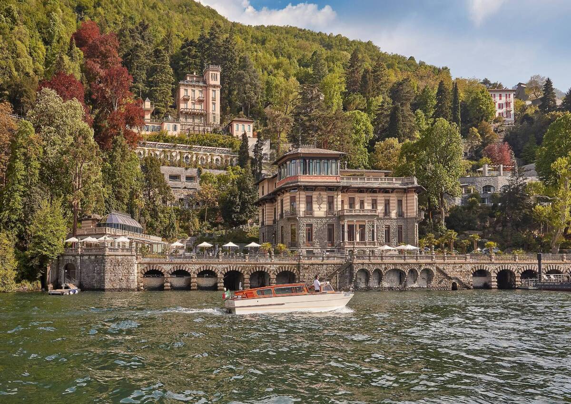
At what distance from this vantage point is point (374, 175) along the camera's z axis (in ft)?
244

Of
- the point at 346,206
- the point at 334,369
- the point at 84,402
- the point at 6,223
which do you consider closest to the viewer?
the point at 84,402

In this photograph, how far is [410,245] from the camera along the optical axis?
62.9 m

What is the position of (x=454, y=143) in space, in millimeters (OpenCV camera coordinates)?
(25324, -8787, 79188)

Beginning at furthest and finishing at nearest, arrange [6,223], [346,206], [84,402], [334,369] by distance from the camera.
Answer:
[346,206] → [6,223] → [334,369] → [84,402]

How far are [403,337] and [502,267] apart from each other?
37.0 metres

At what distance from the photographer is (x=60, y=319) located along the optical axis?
3184cm

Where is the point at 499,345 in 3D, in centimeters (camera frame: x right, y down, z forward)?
(1038, 697, 2559)

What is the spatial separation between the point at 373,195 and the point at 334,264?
1510 centimetres

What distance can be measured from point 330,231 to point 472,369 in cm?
4487

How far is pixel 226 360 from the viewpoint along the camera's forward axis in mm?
22062

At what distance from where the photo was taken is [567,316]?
3509cm

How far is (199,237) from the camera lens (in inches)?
3034

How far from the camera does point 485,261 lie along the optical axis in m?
59.4

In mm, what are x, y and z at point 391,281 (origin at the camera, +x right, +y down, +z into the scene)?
(11744, 8776, 58250)

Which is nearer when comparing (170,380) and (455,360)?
(170,380)

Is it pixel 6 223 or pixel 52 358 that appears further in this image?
pixel 6 223

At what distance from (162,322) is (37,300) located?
16510mm

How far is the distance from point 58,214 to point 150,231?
73.1 ft

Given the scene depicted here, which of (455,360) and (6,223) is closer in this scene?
(455,360)

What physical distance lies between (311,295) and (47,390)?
2208 centimetres

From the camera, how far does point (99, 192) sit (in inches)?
2440

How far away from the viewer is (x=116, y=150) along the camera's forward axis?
71.4 metres
